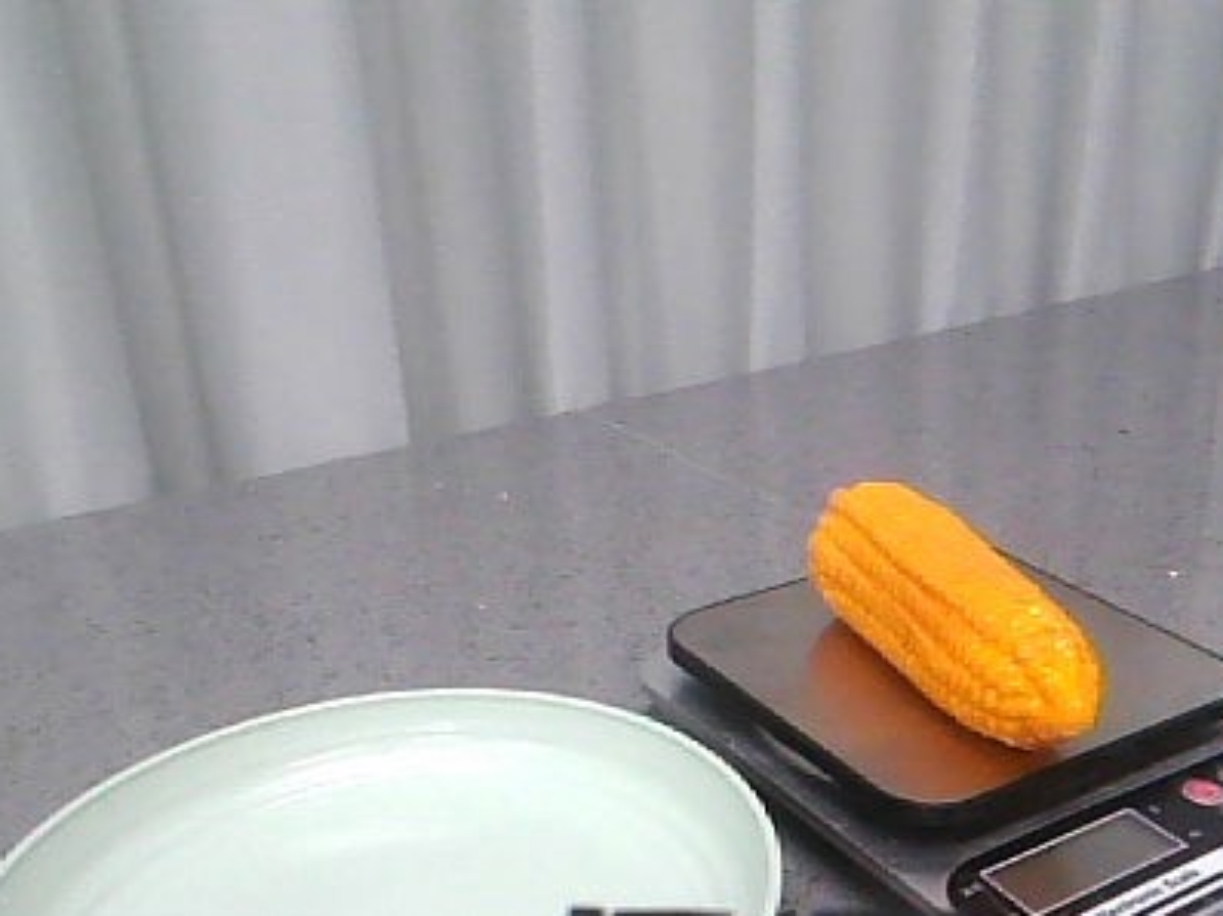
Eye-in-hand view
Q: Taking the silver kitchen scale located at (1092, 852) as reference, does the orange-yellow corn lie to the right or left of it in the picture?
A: Left.
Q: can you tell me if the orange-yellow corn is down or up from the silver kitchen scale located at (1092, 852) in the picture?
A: Up.
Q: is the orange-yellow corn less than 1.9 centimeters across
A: Nope.
